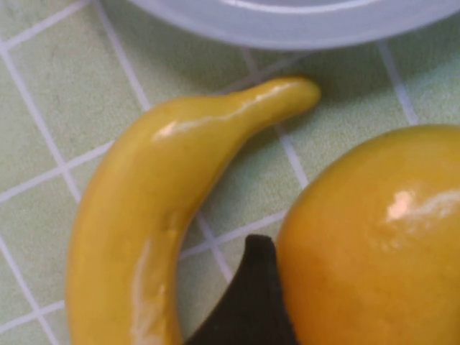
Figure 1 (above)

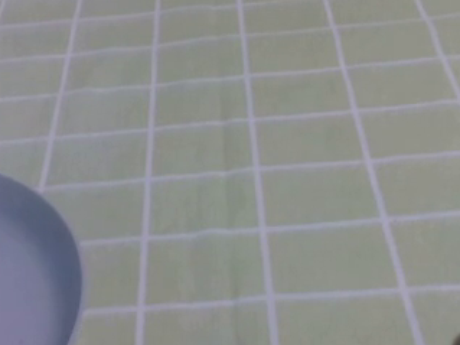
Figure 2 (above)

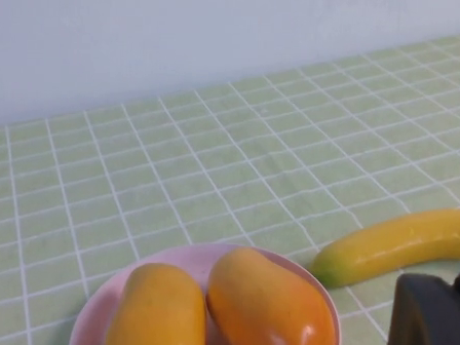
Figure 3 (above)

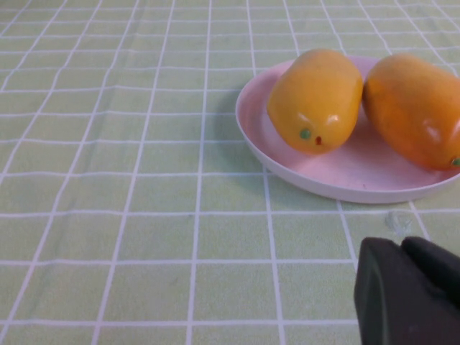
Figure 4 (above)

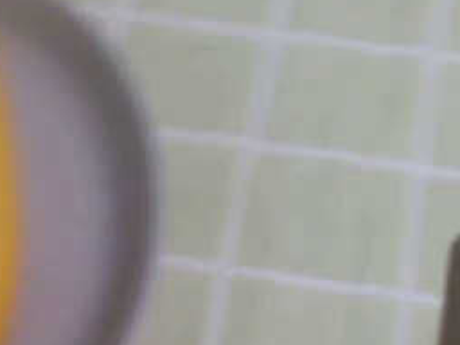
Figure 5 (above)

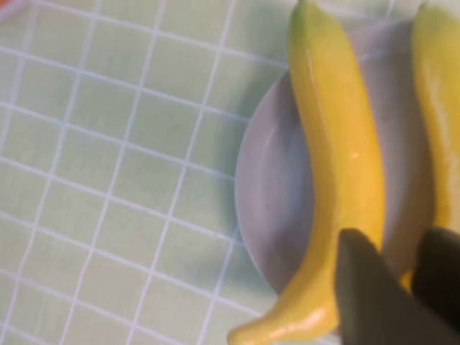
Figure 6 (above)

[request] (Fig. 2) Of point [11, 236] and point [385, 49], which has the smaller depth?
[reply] point [11, 236]
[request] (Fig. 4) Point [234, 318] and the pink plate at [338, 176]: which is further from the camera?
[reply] the pink plate at [338, 176]
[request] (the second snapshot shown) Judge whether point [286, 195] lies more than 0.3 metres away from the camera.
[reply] yes
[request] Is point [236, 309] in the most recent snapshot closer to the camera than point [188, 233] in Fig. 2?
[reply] yes
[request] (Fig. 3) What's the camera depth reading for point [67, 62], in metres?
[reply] 0.756 metres
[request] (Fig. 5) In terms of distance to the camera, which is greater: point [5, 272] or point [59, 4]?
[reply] point [59, 4]
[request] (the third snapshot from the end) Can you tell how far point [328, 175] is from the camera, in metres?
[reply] 0.319 metres
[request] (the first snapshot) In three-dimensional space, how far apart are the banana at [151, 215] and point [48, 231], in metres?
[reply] 0.069 metres
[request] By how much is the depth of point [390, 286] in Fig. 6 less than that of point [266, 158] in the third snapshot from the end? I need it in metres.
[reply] 0.222 metres
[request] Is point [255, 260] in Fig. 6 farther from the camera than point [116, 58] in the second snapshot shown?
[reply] no
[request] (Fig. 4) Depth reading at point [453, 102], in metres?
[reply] 0.283 metres
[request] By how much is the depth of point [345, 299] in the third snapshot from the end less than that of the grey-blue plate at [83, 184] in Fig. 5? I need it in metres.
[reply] 0.074 metres
